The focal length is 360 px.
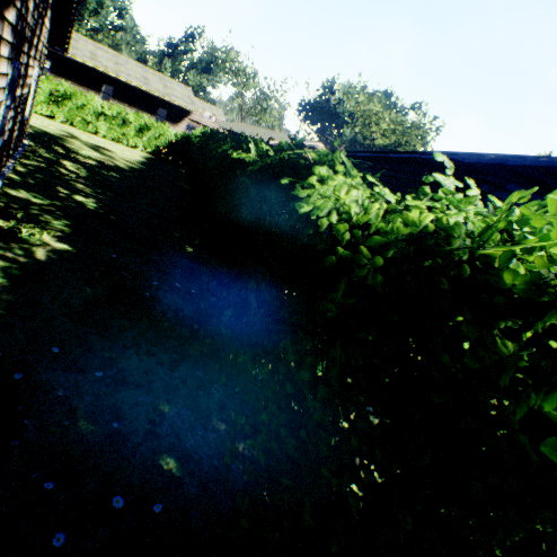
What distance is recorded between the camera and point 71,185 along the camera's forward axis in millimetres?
9840

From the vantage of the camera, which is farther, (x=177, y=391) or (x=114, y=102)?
(x=114, y=102)

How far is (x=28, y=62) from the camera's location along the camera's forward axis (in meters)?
7.45

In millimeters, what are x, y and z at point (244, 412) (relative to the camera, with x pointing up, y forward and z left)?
(-1561, 4377, 417)

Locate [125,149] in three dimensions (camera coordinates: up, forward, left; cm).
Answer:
(834, 2209, 989)

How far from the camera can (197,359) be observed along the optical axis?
194 inches

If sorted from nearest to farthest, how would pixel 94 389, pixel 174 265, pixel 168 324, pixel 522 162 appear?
pixel 94 389 < pixel 168 324 < pixel 174 265 < pixel 522 162

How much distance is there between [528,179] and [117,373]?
32.1 ft

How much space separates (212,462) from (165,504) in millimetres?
629

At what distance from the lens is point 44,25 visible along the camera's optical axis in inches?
337

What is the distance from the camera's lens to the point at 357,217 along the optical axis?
2.16 metres

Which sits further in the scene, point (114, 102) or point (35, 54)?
point (114, 102)

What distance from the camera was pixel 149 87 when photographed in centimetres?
3066

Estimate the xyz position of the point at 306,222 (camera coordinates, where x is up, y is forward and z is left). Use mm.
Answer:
(565, 3616, -271)

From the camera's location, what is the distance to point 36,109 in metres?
20.2

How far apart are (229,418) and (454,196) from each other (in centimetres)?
331

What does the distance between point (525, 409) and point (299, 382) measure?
180cm

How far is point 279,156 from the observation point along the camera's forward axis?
189 inches

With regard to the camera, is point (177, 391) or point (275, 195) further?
point (177, 391)

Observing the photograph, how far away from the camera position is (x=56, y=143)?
1462 centimetres

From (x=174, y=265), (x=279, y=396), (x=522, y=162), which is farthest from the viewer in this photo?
(x=522, y=162)

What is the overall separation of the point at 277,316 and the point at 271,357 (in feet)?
2.14

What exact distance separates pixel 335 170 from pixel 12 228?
5806mm
